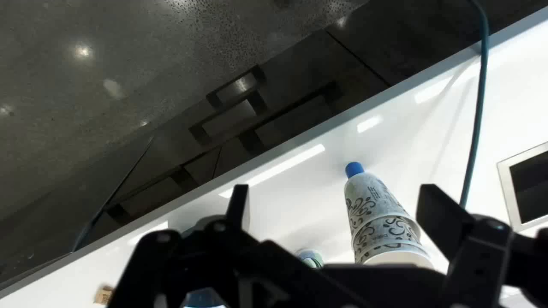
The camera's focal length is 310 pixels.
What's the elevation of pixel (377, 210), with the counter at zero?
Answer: 5.9 inches
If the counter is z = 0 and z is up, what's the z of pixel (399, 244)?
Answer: 8.2 inches
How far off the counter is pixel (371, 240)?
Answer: 7.6 inches
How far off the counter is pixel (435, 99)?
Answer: 0.0 inches
